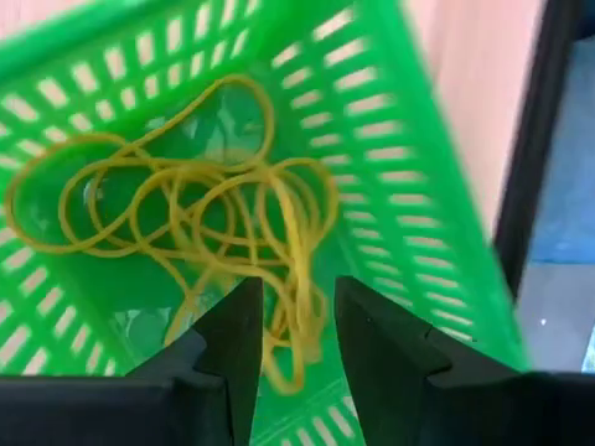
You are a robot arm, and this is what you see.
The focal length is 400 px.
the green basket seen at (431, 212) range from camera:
0.107 m
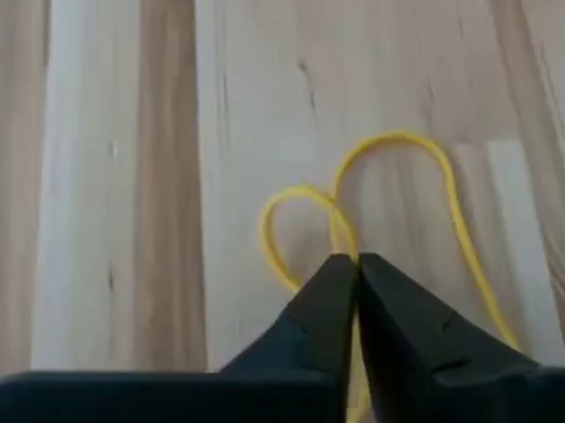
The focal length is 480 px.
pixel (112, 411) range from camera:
0.037 m
